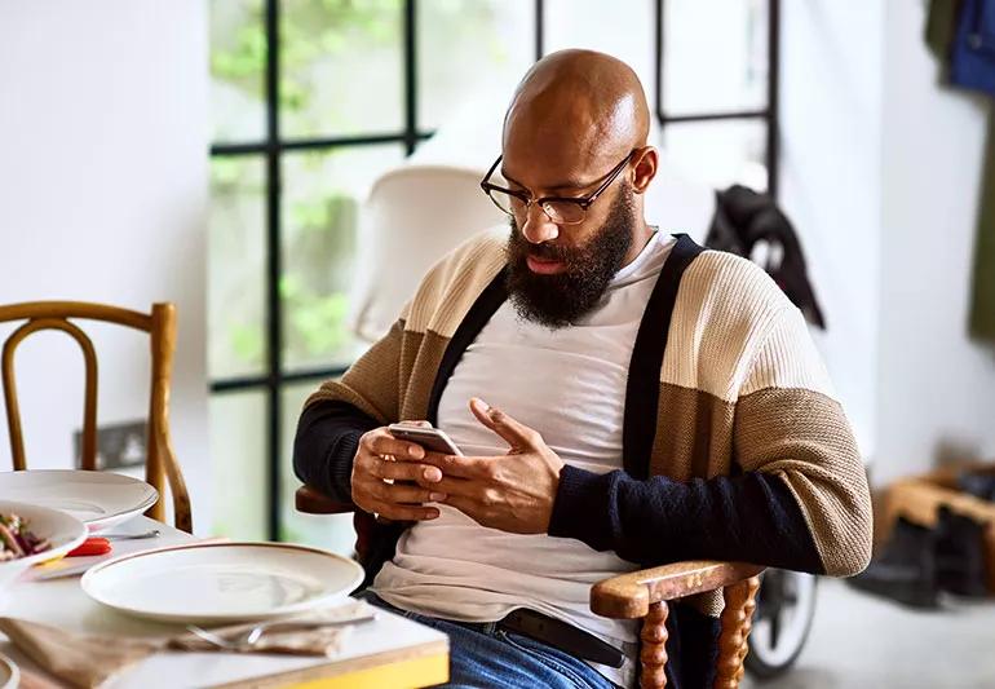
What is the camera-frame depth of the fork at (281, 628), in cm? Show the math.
Opposite edges: (189, 632), (374, 618)
Physical span parallel to the image plane ≈ 15.8 cm
Span in the image = √((374 - 189)² + (632 - 618)²) = 186 px
Focal length ≈ 2200 px
Depth = focal length × physical span / span in the image = 2200 × 15.8 / 186 = 186.9 cm
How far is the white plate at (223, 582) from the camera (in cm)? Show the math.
Opposite edges: (83, 591), (364, 573)
Physical span parallel to the image plane ≈ 25.6 cm
Span in the image = √((364 - 83)² + (591 - 573)²) = 282 px
Depth = focal length × physical span / span in the image = 2200 × 25.6 / 282 = 199.7 cm
